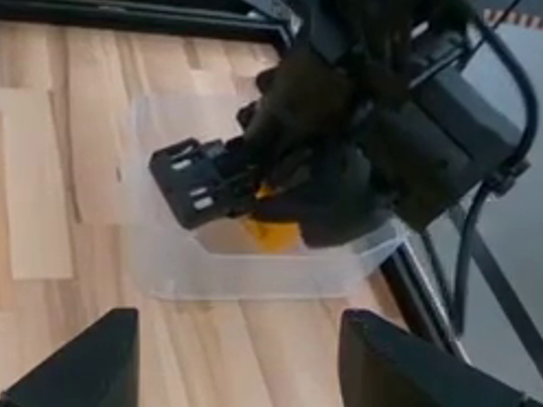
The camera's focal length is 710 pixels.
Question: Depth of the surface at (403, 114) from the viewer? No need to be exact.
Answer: The camera is separated from the surface at (403, 114) by 0.38 meters.

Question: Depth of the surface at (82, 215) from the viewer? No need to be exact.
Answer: The camera is separated from the surface at (82, 215) by 0.53 meters.

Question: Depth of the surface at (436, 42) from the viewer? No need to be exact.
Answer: The camera is separated from the surface at (436, 42) by 0.36 meters.

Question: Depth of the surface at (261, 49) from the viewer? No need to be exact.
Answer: The camera is separated from the surface at (261, 49) by 0.77 meters.

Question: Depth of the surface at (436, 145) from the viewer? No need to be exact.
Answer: The camera is separated from the surface at (436, 145) by 0.38 meters.

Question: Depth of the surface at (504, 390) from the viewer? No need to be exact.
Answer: The camera is separated from the surface at (504, 390) by 0.08 meters.

